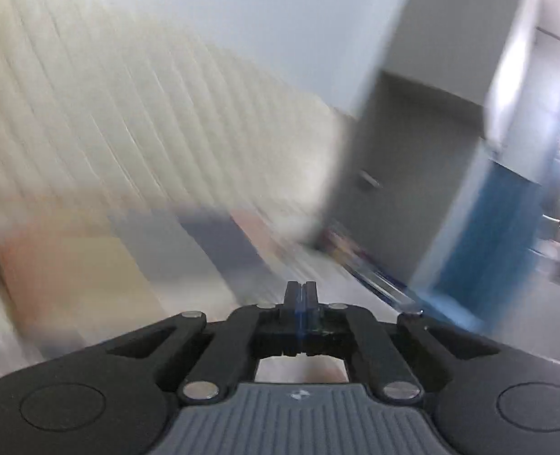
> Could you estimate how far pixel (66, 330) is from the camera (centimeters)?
About 39.1 cm.
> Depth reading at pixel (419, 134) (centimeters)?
About 152.3 cm.
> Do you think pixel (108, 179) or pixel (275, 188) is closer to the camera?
Pixel (108, 179).
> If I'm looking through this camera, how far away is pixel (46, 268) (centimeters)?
About 45.9 cm.
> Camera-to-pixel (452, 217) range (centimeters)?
About 151.1 cm.
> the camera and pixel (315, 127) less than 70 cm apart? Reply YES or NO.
NO.
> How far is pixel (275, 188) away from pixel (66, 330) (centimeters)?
About 76.0 cm.
